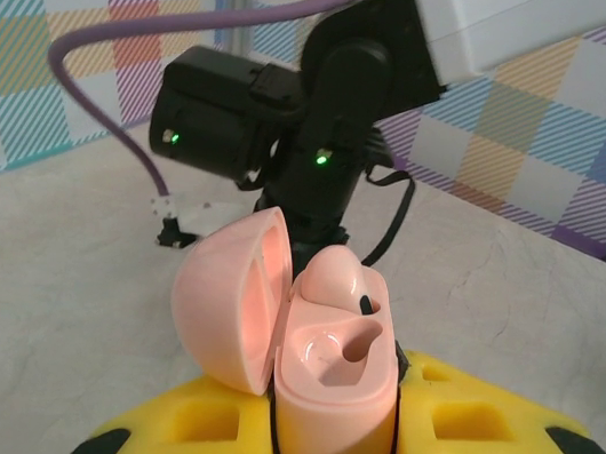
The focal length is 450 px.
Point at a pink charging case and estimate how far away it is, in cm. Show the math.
Location: (308, 343)
Edge pixels: (216, 232), (392, 443)
Span in the image = sqrt((392 - 216)**2 + (443 - 232)**2) = 275 px
Actual span ~ 4.4 cm
Distance from the camera = focal length * actual span / span in the image = 450 * 4.4 / 275 = 7.2 cm
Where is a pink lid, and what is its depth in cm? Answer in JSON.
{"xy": [231, 288], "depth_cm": 6.5}
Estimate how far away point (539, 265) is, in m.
0.587
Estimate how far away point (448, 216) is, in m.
0.644
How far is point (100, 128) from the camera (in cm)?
67.8
